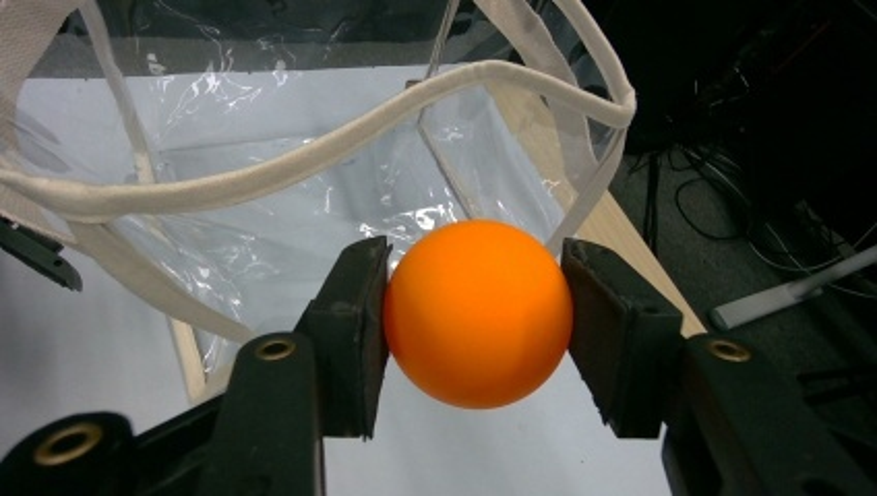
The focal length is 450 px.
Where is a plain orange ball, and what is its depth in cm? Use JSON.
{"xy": [476, 298], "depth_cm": 8.3}
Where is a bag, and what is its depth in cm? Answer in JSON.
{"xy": [236, 137], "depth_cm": 37.6}
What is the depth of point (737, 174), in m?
1.68
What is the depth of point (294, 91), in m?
0.41
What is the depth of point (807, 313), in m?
1.42
